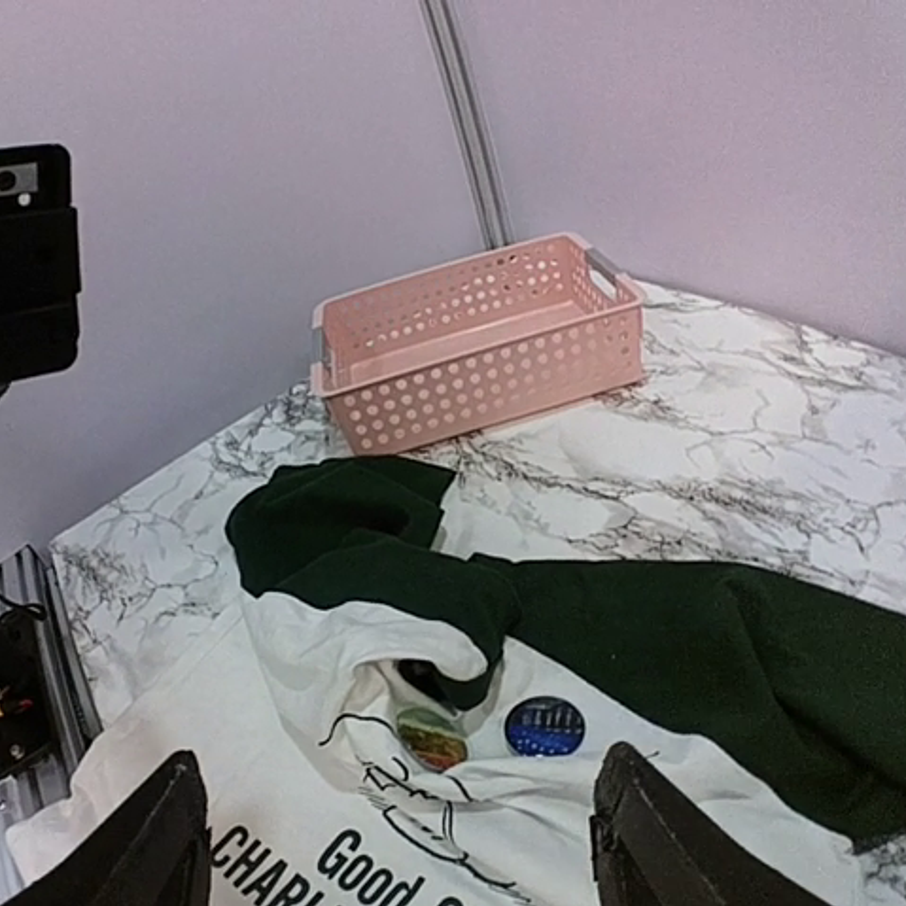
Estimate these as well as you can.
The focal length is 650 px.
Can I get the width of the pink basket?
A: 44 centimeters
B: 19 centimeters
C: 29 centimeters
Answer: C
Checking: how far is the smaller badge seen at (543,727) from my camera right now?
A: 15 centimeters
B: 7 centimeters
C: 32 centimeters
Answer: C
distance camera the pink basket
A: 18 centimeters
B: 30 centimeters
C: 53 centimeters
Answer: C
